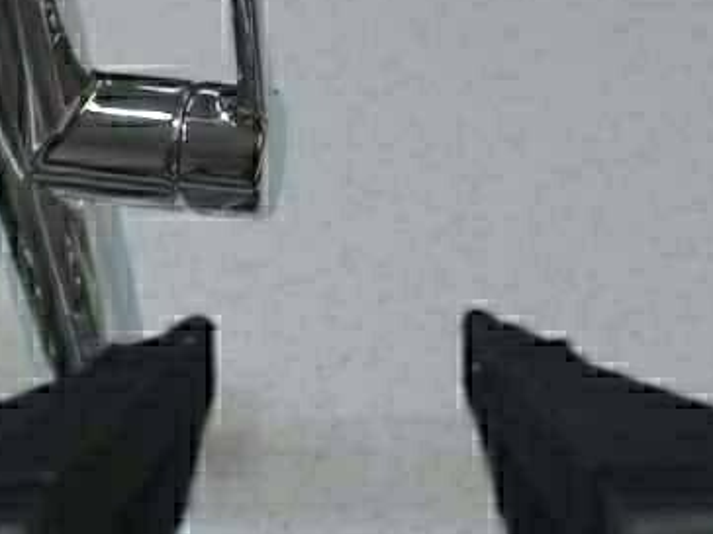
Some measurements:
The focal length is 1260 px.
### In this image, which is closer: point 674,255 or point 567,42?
point 674,255

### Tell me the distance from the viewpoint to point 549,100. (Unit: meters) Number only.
0.641

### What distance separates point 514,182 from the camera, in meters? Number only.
0.602

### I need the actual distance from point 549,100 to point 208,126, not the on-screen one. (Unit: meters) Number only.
0.328

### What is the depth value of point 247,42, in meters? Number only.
0.326

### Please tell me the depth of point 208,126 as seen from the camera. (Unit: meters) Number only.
0.347

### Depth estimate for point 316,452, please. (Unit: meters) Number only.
0.504

